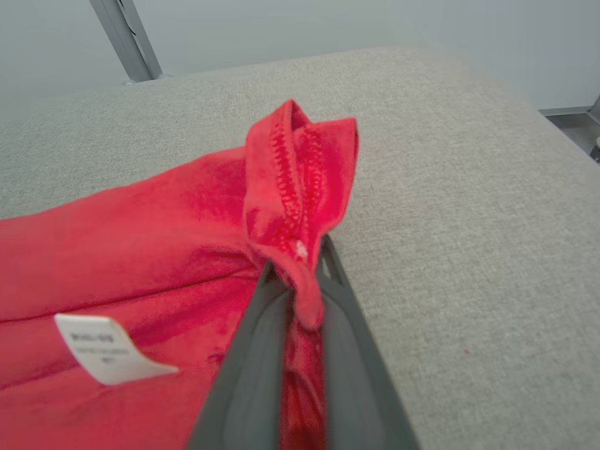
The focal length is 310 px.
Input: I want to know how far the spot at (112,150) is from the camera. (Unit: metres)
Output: Looks like 0.219 metres.
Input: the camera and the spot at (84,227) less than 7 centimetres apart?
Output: no
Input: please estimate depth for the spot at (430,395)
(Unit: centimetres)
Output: I'd say 11.4 centimetres.
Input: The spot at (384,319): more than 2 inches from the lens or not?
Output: yes
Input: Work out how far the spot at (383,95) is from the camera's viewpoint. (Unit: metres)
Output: 0.245 metres.
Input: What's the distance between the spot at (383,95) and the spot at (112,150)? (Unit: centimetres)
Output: It's about 21.2 centimetres.
